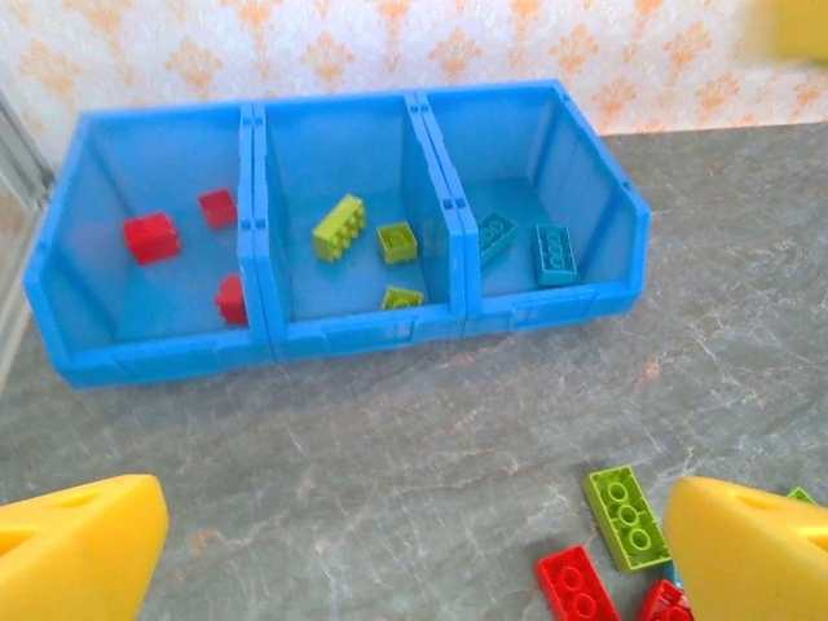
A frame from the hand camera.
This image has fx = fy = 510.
How long is the container located at (362, 329), measured along its longest visible side? Answer: 17.9 inches
The container located at (362, 329) is how far from the camera? Answer: 15.5 inches
